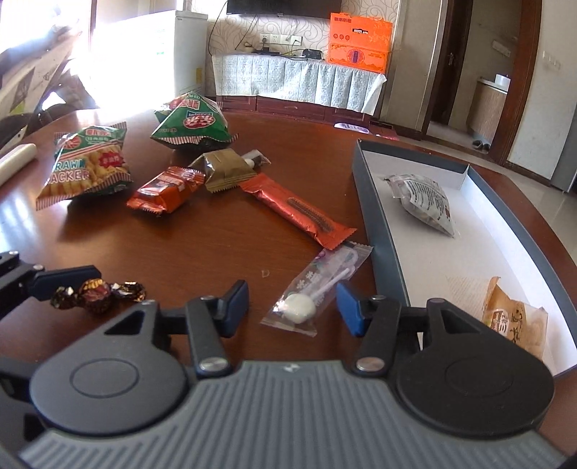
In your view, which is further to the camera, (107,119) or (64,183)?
(107,119)

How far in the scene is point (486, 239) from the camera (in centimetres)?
24.1

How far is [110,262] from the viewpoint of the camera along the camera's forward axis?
0.574 ft

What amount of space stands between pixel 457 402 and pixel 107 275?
215 mm

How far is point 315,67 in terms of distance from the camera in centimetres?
158.9

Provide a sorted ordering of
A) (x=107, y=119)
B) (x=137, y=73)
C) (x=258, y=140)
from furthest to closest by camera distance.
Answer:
(x=137, y=73) → (x=107, y=119) → (x=258, y=140)

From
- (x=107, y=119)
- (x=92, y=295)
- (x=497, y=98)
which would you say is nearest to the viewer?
(x=92, y=295)

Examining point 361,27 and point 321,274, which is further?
point 361,27

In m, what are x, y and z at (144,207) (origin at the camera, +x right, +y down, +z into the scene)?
(-0.131, -0.013, 0.213)

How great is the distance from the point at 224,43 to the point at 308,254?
8.050 feet

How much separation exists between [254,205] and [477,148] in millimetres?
3025

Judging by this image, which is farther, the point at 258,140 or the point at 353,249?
the point at 258,140

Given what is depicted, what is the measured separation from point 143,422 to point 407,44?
7.790 feet

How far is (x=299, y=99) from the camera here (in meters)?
1.766

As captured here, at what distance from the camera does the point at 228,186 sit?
267 millimetres

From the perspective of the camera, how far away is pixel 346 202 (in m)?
0.273

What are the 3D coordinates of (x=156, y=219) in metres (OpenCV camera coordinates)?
(-0.123, -0.003, 0.222)

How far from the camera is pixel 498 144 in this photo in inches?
81.60

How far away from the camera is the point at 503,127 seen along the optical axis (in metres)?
1.959

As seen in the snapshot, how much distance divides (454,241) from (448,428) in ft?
0.775

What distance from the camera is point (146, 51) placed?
1470 millimetres

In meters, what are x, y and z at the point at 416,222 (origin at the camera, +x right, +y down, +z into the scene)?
(0.123, 0.000, 0.248)

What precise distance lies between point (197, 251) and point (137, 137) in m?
0.309
